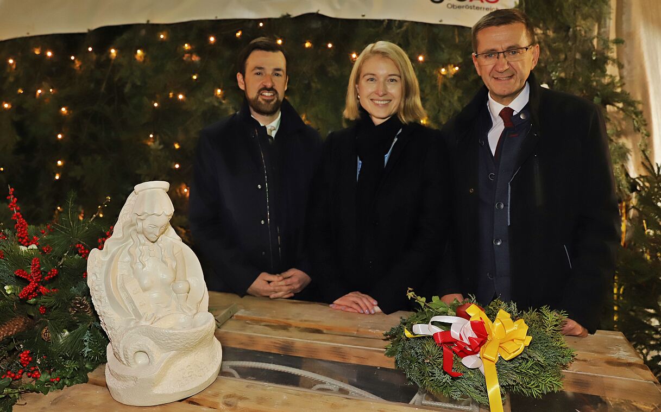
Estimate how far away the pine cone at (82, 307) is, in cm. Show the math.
Endpoints: (68, 309), (92, 309)
Actual span ≈ 9.0 cm
Span in pixels = 92 − 68 = 24 px
Focal length ≈ 560 px
Distance from the camera = focal length × actual span ÷ span in pixels = 560 × 9.0 ÷ 24 = 210.0 cm
